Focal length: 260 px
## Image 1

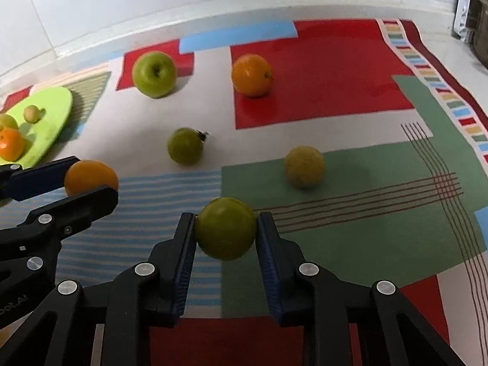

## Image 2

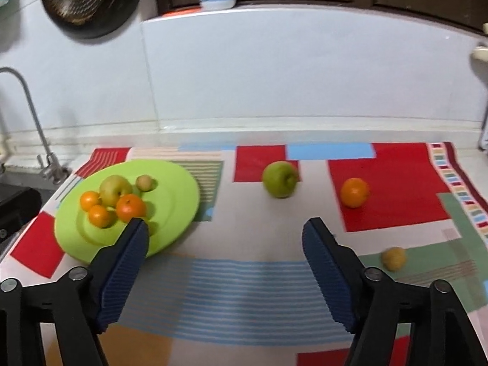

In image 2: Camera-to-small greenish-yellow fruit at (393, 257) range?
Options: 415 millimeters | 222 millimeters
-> 222 millimeters
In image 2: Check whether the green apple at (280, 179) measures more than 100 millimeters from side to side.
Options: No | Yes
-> No
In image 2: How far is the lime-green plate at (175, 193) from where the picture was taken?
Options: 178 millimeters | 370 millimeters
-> 370 millimeters
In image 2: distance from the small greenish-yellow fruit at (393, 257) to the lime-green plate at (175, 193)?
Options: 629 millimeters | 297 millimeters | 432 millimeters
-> 297 millimeters
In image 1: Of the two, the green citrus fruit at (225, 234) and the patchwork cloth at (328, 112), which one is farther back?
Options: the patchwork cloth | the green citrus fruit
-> the patchwork cloth
